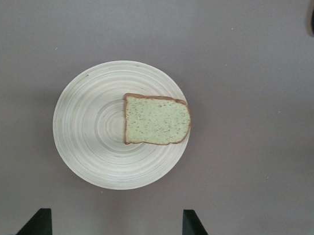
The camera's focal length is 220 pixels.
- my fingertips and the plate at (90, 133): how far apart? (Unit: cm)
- about 35.8 centimeters
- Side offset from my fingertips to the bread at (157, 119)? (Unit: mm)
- right: 62 millimeters
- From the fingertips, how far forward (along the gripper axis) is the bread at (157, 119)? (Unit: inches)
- about 12.7 inches
